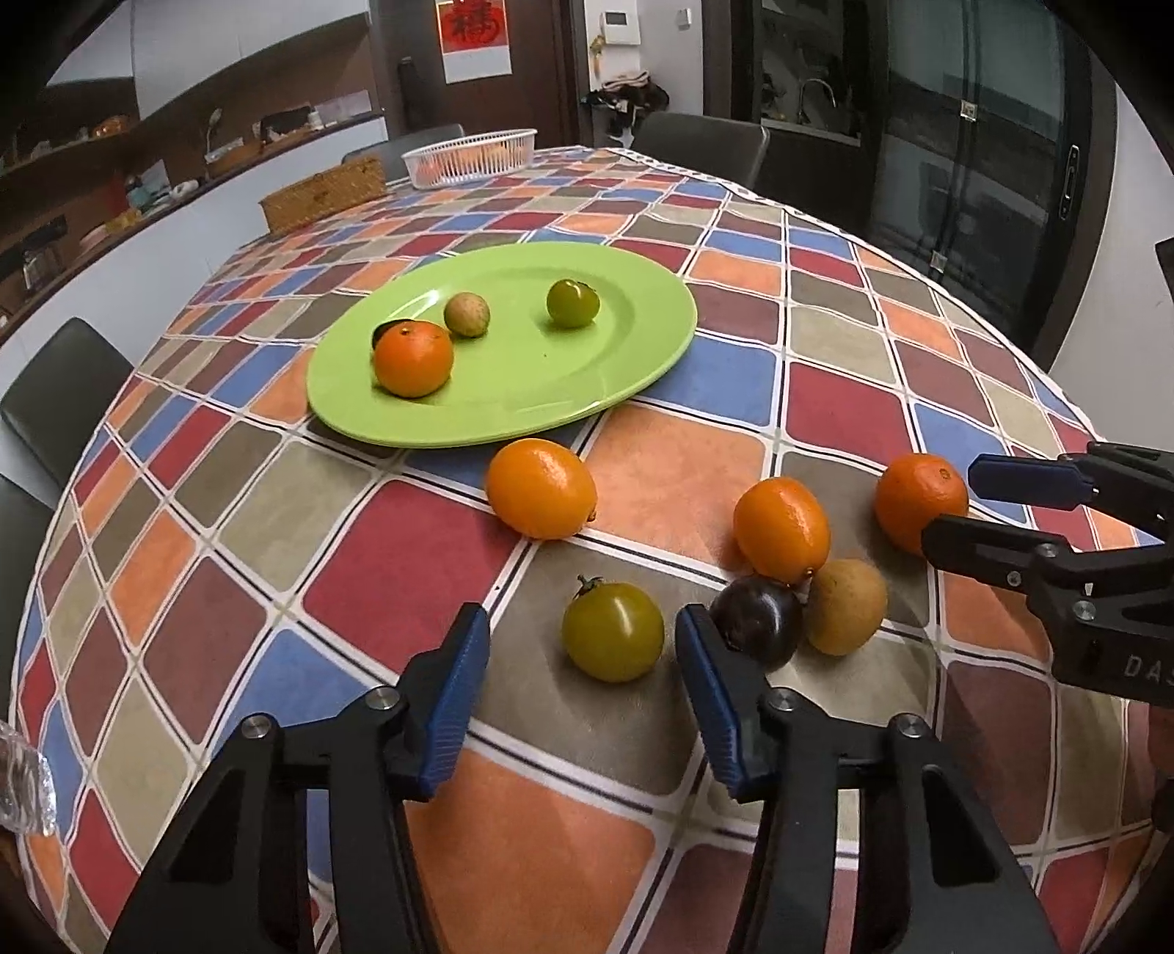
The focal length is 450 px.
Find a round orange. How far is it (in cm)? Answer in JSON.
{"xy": [919, 501], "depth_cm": 12.5}
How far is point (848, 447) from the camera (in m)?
0.18
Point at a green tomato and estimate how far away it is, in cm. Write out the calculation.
Position in the image: (613, 632)
Endpoints: (562, 620), (664, 643)
Size in the image = sqrt((664 - 562)**2 + (643 - 620)**2) = 105 px
True size ~ 2.8 cm
Depth = focal length * true size / size in the image = 450 * 2.8 / 105 = 12.0 cm
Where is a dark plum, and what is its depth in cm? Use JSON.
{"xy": [756, 621], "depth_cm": 11.2}
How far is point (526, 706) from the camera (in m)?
0.12
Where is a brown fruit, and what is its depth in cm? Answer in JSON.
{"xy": [846, 606], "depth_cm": 10.9}
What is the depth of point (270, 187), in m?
1.14
